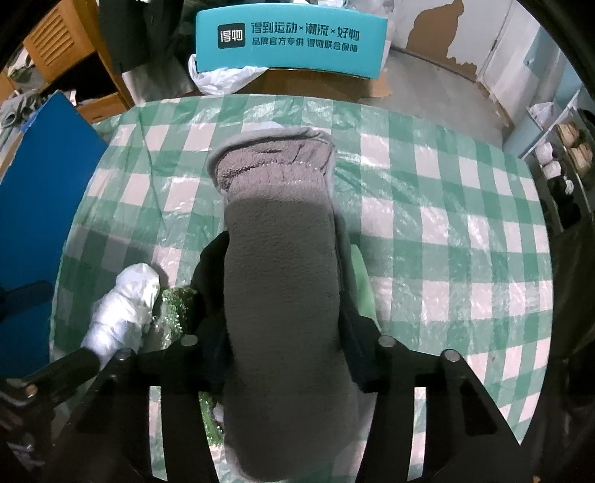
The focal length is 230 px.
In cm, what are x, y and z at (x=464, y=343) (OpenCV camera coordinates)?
(16.0, 9.3, 14.7)

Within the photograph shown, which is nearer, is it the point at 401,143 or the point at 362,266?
the point at 362,266

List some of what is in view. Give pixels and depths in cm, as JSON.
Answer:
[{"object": "checked counter", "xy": [446, 222], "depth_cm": 18.1}]

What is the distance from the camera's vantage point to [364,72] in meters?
0.319

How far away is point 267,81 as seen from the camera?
36.5 cm

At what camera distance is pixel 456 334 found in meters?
0.150

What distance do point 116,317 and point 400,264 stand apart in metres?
0.222

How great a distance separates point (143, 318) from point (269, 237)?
120 mm

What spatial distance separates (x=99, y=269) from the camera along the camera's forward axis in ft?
0.538

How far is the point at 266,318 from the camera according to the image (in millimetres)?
93

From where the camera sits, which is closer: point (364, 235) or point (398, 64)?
point (364, 235)

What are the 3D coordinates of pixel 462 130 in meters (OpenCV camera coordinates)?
(0.763, -0.481, 0.700)

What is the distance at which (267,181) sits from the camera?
11.9cm

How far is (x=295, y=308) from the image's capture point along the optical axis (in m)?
0.096

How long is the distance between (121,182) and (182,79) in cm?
64.4

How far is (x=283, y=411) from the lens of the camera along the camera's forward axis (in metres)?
0.077

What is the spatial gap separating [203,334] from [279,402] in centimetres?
4.3

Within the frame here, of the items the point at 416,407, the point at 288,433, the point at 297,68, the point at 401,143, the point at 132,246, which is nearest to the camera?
the point at 288,433
